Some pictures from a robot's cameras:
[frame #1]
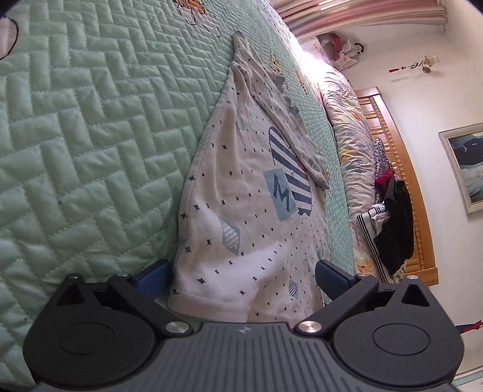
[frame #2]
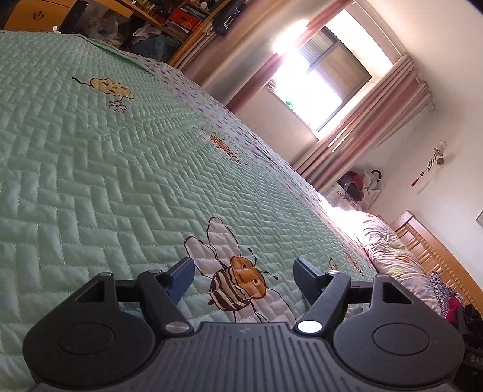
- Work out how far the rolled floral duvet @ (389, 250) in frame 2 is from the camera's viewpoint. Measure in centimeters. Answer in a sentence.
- The distance between the camera and the rolled floral duvet @ (389, 250) in frame 2 comes out to 117.6 cm.
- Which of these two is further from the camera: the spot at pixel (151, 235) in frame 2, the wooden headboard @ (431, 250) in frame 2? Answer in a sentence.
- Measured from the camera, the farther of the spot at pixel (151, 235) in frame 2 and the wooden headboard @ (431, 250) in frame 2 is the wooden headboard @ (431, 250) in frame 2.
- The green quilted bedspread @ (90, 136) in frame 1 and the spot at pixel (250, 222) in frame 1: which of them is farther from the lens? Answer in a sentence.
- Of the green quilted bedspread @ (90, 136) in frame 1 and the spot at pixel (250, 222) in frame 1, the camera is farther from the spot at pixel (250, 222) in frame 1.
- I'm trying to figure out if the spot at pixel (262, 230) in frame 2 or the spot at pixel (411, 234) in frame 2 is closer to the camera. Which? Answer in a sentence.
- The nearer to the camera, of the spot at pixel (262, 230) in frame 2 and the spot at pixel (411, 234) in frame 2, is the spot at pixel (262, 230) in frame 2.
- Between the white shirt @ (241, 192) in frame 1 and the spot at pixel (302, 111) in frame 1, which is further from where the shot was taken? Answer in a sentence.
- When the spot at pixel (302, 111) in frame 1 and the white shirt @ (241, 192) in frame 1 are compared by camera distance, the farther is the spot at pixel (302, 111) in frame 1.
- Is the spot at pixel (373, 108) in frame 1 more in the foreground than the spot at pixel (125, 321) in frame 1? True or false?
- False.
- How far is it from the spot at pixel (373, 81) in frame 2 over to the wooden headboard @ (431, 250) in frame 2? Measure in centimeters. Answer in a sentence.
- The Euclidean distance from the spot at pixel (373, 81) in frame 2 to the wooden headboard @ (431, 250) in frame 2 measures 233.4 cm.
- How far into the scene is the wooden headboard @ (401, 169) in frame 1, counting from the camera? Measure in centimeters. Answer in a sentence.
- The picture puts the wooden headboard @ (401, 169) in frame 1 at a depth of 135.9 cm.
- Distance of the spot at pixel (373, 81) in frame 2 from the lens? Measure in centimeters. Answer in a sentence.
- Measured from the camera, the spot at pixel (373, 81) in frame 2 is 232.7 cm away.
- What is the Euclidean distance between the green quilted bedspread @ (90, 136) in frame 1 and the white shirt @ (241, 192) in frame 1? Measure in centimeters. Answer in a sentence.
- Measured in 3D, the distance from the green quilted bedspread @ (90, 136) in frame 1 to the white shirt @ (241, 192) in frame 1 is 14.6 cm.
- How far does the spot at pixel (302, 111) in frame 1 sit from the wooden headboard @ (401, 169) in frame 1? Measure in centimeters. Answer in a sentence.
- A string stretched from the wooden headboard @ (401, 169) in frame 1 to the spot at pixel (302, 111) in frame 1 would measure 126.7 cm.
